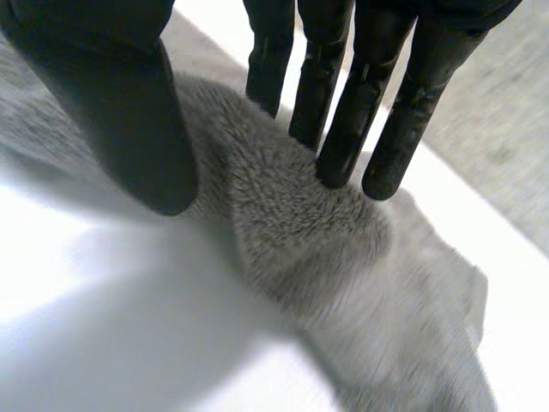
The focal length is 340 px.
Find the distance between point 497,85 and the camera. Measure in inches.
21.6 in.
Give me the range from the camera to point 520,86. Measure in inches.
20.8 in.
Along the viewing direction, how far away is point 512,248 in inches?
20.3 in.
Compared to point 512,308, how much farther from the lens is point 534,248 in inches?
5.3 in.
How far does the camera sit from point 432,161 in inches?
23.3 in.
Report the depth value at point 515,124. Measure in inches.
21.3 in.
What's the 3D distance point 512,308 to point 497,85 in inches?
14.1 in.
